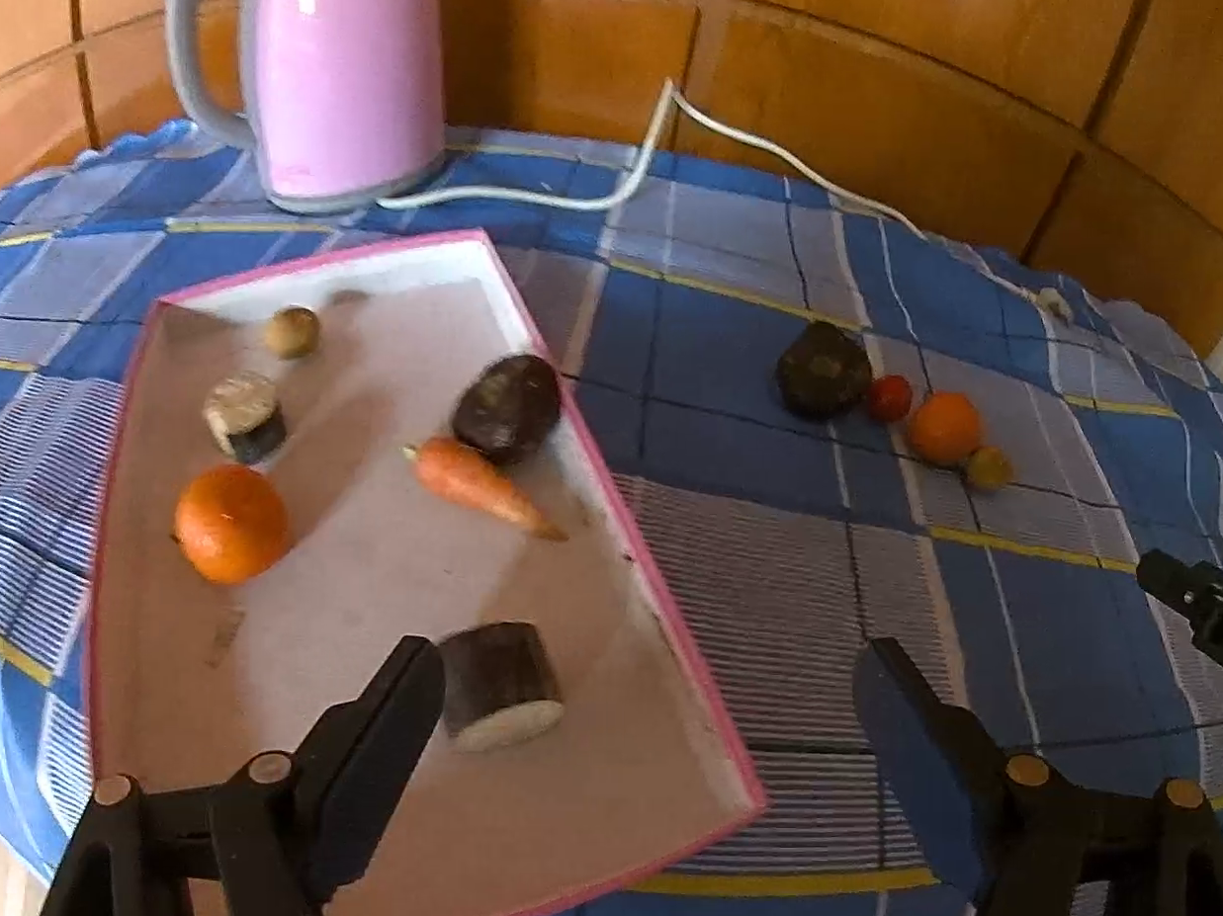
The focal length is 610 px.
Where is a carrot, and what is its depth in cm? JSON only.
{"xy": [486, 487], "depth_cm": 20.8}
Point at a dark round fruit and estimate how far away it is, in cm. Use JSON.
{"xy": [510, 408], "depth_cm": 21.7}
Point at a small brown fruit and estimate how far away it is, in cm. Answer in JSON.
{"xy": [294, 333], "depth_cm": 24.1}
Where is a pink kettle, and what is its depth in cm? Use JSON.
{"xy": [346, 43], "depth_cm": 26.9}
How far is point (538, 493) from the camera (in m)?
0.225
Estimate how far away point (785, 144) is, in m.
0.484
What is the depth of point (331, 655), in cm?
17.2
